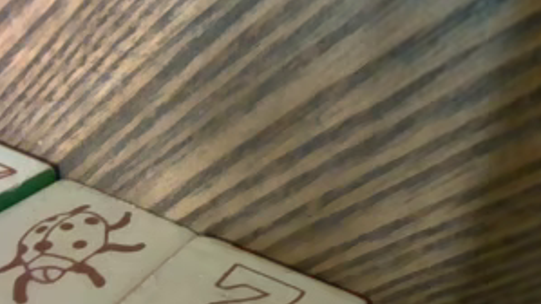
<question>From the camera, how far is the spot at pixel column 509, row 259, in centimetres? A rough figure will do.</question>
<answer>The spot at pixel column 509, row 259 lies at roughly 8 cm from the camera.</answer>
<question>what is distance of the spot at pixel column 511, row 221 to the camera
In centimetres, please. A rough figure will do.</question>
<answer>The depth of the spot at pixel column 511, row 221 is 8 cm.</answer>
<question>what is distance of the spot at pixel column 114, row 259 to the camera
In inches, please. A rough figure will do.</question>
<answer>The range from the camera to the spot at pixel column 114, row 259 is 4 in.</answer>
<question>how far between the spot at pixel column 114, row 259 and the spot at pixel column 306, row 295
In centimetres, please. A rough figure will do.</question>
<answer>A straight line from the spot at pixel column 114, row 259 to the spot at pixel column 306, row 295 would be 3 cm long.</answer>
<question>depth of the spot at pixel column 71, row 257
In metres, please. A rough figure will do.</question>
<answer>From where the picture was taken, the spot at pixel column 71, row 257 is about 0.09 m away.</answer>
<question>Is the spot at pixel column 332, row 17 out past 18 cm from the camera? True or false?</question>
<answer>false</answer>
